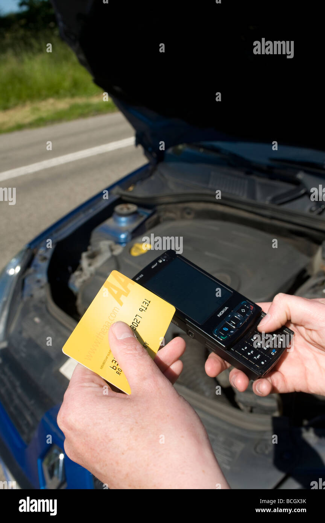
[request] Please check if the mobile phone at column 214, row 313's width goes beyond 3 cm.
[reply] Yes
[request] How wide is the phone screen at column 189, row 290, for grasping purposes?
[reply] About 3.4 cm
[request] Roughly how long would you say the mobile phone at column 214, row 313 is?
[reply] About 12.3 cm
